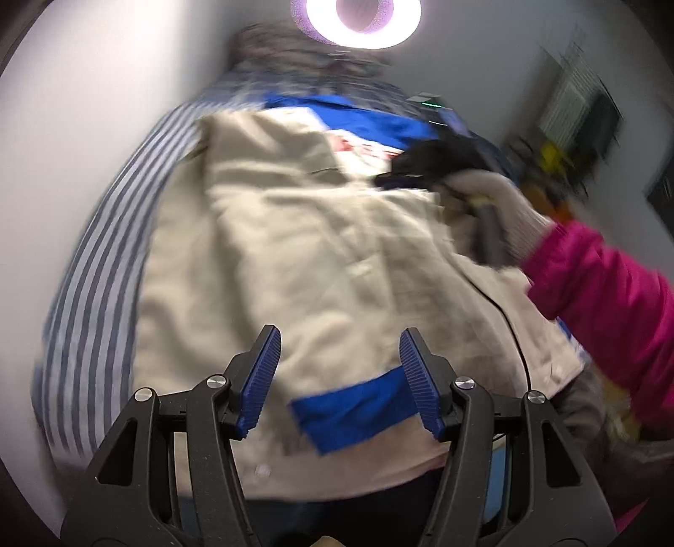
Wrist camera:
Need the closer of the spot at (x=222, y=271) and the spot at (x=421, y=351) to the camera.
the spot at (x=421, y=351)

Need the closer of the spot at (x=468, y=78) and the spot at (x=178, y=423) to the camera.
the spot at (x=178, y=423)

Need the closer of the spot at (x=503, y=87) and the spot at (x=165, y=439) to the camera.
the spot at (x=165, y=439)

How far off is the spot at (x=148, y=88) from whoever took this picture?
31.6 centimetres

